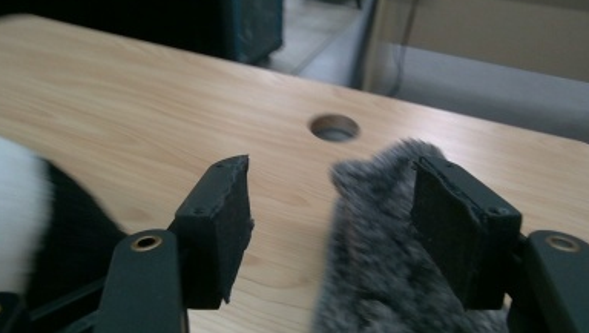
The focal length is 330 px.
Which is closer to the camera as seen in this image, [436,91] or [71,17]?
[71,17]

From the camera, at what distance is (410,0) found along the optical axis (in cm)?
119.6

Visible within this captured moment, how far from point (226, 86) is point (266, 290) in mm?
255

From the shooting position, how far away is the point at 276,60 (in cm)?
200.8

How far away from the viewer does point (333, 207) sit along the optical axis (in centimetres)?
24.3

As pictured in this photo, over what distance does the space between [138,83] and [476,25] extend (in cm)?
121.2

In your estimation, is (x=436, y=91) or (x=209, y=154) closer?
(x=209, y=154)

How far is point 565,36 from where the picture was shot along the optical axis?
108.6cm

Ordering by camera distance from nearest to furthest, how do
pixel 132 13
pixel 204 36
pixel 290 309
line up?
pixel 290 309 → pixel 132 13 → pixel 204 36

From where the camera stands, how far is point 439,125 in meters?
0.333

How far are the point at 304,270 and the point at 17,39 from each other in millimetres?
525

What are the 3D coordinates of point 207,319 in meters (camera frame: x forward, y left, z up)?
(0.180, 0.046, -0.082)

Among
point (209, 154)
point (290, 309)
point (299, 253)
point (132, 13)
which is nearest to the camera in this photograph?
point (290, 309)

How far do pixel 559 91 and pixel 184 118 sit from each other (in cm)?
200.6

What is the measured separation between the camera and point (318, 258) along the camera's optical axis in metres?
0.211

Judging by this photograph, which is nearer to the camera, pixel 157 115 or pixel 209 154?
pixel 209 154

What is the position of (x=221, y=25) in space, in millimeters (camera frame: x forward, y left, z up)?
(1407, 308, 598)

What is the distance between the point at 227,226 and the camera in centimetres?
7.6

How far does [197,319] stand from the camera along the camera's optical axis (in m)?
0.180

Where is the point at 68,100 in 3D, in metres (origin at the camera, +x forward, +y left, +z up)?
(0.346, 0.232, 0.068)

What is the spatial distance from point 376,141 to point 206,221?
0.261 meters

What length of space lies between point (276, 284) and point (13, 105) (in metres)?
0.329

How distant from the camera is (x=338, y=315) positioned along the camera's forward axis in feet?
0.578
